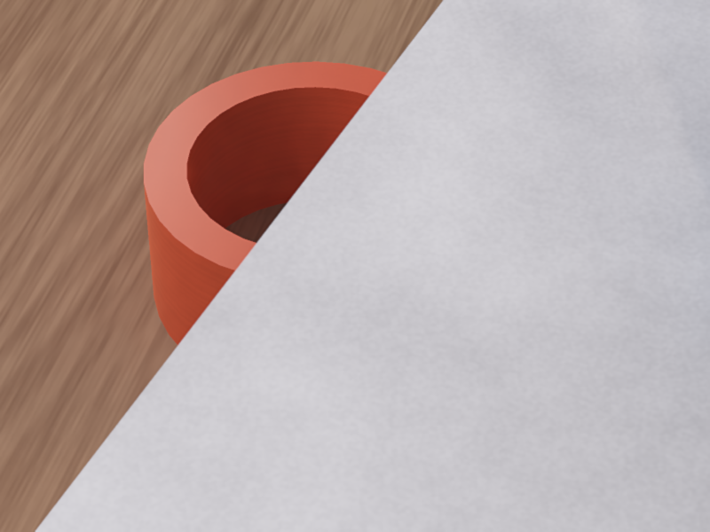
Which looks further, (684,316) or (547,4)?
(547,4)

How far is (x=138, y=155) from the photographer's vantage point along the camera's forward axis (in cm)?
72.0

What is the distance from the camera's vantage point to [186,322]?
0.641m

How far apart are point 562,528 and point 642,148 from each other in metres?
0.073

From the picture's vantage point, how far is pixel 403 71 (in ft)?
1.054

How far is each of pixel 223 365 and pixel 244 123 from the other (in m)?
0.400

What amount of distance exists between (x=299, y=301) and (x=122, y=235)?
41.2 centimetres

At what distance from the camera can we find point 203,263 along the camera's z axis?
24.25 inches

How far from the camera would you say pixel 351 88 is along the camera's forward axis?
2.200 feet

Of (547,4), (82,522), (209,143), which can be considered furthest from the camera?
(209,143)

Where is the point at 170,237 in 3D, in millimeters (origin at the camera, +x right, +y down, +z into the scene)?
(-54, -8, 623)

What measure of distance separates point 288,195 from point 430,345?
42.4cm

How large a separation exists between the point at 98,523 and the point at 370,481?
3.4 centimetres

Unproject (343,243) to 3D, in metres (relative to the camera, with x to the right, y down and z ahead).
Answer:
(-0.002, -0.003, 0.294)

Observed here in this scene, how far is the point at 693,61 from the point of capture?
323 mm

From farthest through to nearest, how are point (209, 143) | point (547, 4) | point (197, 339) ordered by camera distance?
point (209, 143)
point (547, 4)
point (197, 339)

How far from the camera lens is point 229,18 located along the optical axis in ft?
2.548

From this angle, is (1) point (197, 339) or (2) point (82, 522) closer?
(2) point (82, 522)

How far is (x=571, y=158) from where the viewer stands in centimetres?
30.7

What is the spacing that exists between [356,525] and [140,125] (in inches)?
19.18

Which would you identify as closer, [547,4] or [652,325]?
[652,325]

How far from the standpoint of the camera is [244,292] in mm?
287

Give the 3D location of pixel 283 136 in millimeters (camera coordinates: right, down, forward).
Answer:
(-23, -42, 683)
